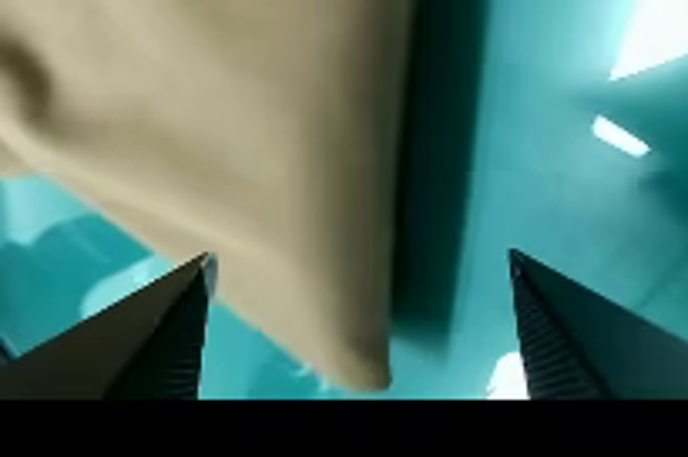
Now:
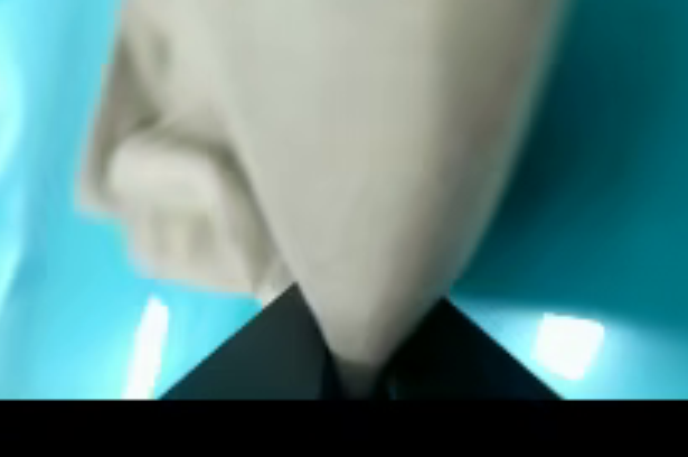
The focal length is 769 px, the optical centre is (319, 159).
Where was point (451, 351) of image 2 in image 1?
on the gripper
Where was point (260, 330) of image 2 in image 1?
on the gripper
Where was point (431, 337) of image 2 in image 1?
on the gripper
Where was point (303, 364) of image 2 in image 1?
on the gripper
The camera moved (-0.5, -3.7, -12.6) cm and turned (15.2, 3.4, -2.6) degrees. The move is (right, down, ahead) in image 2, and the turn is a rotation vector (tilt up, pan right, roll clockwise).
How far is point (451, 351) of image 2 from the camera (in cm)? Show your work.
Match in image 1: it moves with the camera, so can't triangulate
Depth by eye: about 12.0 cm
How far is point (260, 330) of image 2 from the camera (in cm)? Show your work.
Match in image 1: it moves with the camera, so can't triangulate
Depth by eye: about 12.5 cm
